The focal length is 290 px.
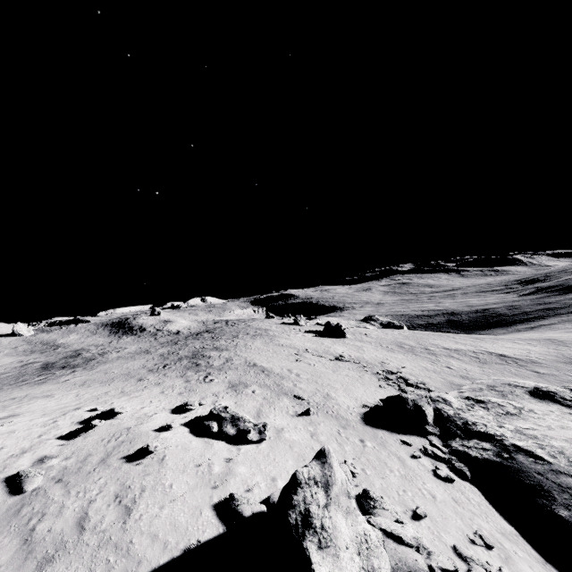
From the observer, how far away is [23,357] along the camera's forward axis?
47750mm

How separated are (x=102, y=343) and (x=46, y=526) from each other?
199 feet

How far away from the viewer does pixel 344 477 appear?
9.41 metres

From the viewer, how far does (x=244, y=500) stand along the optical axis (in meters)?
9.38

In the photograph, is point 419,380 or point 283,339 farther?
point 283,339

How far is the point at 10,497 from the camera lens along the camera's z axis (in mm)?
8594

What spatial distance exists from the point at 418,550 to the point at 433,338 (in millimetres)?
54316

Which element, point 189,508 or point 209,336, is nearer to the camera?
point 189,508

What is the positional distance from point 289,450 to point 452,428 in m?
12.2

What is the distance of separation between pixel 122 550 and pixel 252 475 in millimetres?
4602

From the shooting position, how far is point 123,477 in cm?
983

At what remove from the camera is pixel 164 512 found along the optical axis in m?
8.75

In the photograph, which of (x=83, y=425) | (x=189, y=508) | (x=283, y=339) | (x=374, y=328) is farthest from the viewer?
(x=374, y=328)

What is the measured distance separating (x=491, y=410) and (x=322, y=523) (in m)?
21.3

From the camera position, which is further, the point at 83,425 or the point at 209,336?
the point at 209,336

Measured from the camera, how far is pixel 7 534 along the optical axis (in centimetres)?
751

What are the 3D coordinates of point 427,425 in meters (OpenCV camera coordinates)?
(9.46, 9.34, 19.09)

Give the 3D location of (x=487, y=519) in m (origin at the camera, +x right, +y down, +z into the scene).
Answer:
(8.40, 9.74, 11.92)

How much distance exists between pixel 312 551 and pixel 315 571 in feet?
1.20

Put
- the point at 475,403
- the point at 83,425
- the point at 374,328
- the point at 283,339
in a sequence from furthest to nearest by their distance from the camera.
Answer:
the point at 374,328, the point at 283,339, the point at 475,403, the point at 83,425

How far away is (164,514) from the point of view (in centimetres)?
869

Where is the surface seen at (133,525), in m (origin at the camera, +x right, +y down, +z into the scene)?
(-4.37, 6.88, 8.20)

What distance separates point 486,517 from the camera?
12.0m
